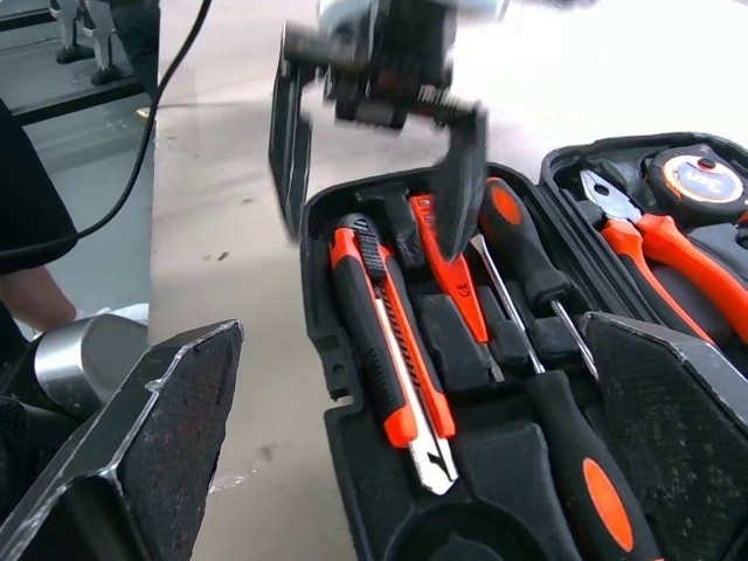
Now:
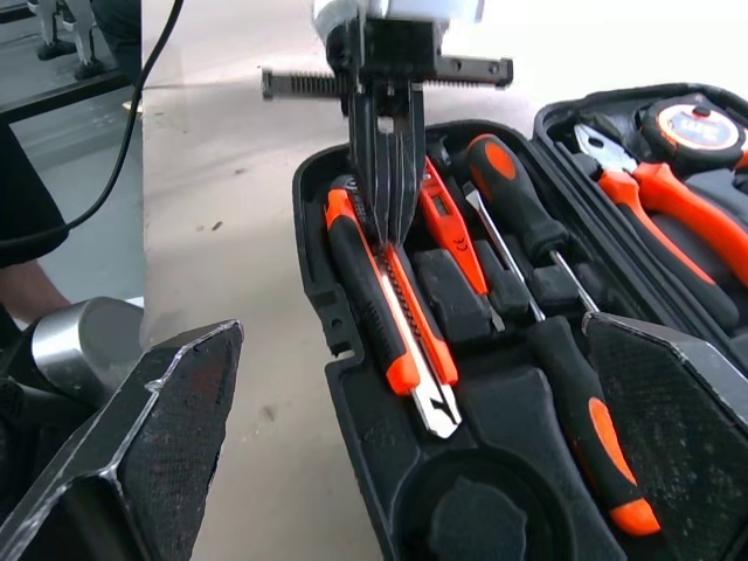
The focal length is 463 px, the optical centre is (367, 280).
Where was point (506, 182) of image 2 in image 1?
[511, 228]
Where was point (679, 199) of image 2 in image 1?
[682, 252]
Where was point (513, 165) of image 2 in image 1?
[518, 210]
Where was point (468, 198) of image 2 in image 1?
[472, 242]
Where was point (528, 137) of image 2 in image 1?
[535, 182]
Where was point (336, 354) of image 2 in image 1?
[335, 399]
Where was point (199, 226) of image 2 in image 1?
[205, 255]
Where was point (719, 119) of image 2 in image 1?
[724, 172]
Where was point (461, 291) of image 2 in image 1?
[461, 339]
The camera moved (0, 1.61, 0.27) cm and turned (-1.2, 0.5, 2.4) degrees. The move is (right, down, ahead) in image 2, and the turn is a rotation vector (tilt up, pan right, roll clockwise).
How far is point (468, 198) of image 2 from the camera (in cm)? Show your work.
Match in image 1: (472, 242)
Lens distortion: small
Without the rotation = (472, 242) rotated by (1.2, -0.5, -2.4) degrees = (466, 228)
Parallax in y = 228 - 198 = 30 px
Pixels from centre = 228 - 280 = -52 px
Depth = (focal length × move down - pixels from centre × move ahead) / parallax = (463 × 1.61 - (-52) × 0.27) / 30 = (745.43 - (-14.04)) / 30 = 759.47 / 30 = 25.3 cm
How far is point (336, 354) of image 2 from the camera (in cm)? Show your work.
Match in image 1: (335, 399)
Lens distortion: small
Without the rotation = (335, 399) rotated by (1.2, -0.5, -2.4) degrees = (336, 390)
Parallax in y = 390 - 354 = 36 px
Pixels from centre = 390 - 280 = 110 px
Depth = (focal length × move down - pixels from centre × move ahead) / parallax = (463 × 1.61 - 110 × 0.27) / 36 = (745.43 - 29.7) / 36 = 715.73 / 36 = 19.9 cm
